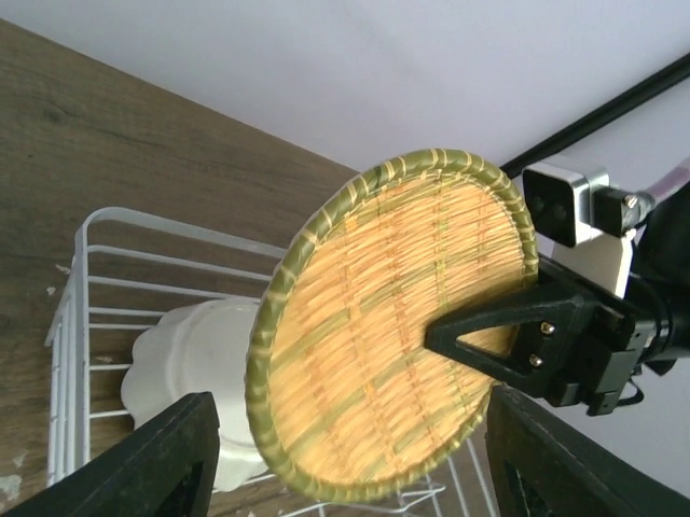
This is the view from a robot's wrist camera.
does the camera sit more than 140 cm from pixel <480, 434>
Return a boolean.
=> False
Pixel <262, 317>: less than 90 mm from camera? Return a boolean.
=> False
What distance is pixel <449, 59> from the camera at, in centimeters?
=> Around 56.4 cm.
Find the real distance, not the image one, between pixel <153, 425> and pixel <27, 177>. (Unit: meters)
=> Around 0.331 m.
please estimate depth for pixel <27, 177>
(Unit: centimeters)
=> Around 31.4 cm.
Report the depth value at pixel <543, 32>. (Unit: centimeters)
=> Around 56.7 cm.
